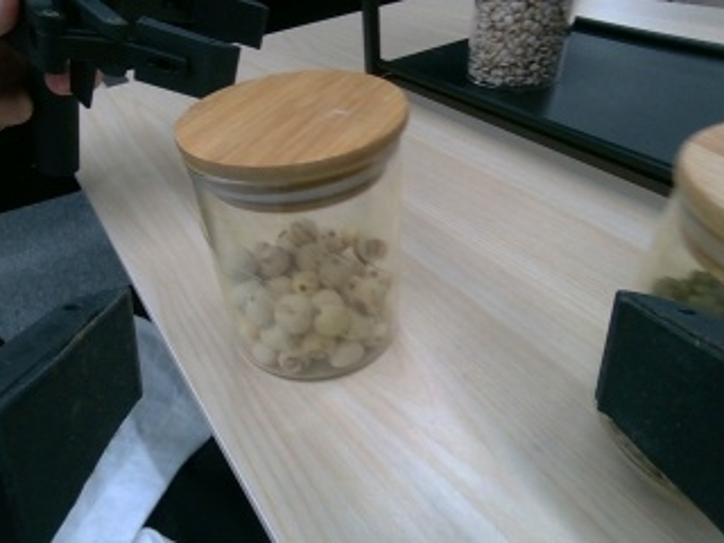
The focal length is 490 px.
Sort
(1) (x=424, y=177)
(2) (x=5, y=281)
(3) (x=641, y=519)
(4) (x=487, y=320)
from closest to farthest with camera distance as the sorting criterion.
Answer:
(3) (x=641, y=519), (4) (x=487, y=320), (1) (x=424, y=177), (2) (x=5, y=281)

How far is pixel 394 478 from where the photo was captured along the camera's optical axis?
0.138 meters

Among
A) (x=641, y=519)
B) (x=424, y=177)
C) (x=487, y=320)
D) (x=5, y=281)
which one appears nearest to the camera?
(x=641, y=519)

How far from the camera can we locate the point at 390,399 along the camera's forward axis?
0.158m

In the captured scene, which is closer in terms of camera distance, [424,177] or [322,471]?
[322,471]

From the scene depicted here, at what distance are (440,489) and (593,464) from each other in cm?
4.3

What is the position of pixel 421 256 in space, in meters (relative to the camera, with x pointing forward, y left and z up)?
(0.218, -0.026, 0.006)

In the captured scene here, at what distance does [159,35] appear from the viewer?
0.195m

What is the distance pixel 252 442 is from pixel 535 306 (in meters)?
0.114

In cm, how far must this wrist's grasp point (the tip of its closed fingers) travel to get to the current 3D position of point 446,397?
6.3

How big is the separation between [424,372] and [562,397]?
0.043 metres

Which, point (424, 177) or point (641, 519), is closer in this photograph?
point (641, 519)

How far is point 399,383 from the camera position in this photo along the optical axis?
0.164 m

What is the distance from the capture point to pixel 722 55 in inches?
14.07

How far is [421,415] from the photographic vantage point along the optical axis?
154 mm

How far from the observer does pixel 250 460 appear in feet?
0.466

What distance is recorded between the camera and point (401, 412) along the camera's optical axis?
154 millimetres

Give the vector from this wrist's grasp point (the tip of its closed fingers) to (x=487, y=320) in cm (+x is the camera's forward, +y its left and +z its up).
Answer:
(7.3, -4.7, -1.1)

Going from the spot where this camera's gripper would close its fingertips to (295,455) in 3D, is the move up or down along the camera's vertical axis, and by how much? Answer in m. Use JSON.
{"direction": "down", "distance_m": 0.048}

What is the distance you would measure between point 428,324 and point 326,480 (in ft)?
0.232

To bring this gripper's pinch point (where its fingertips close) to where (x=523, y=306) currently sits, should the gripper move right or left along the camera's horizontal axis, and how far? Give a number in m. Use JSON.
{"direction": "right", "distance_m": 0.061}

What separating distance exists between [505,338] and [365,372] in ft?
0.171

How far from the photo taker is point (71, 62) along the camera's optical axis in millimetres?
195

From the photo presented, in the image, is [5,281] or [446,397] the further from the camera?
[5,281]

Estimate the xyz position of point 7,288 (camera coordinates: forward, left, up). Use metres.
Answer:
(1.206, 0.926, -0.045)

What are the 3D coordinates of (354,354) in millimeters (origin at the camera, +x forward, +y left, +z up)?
(164, 3, -27)
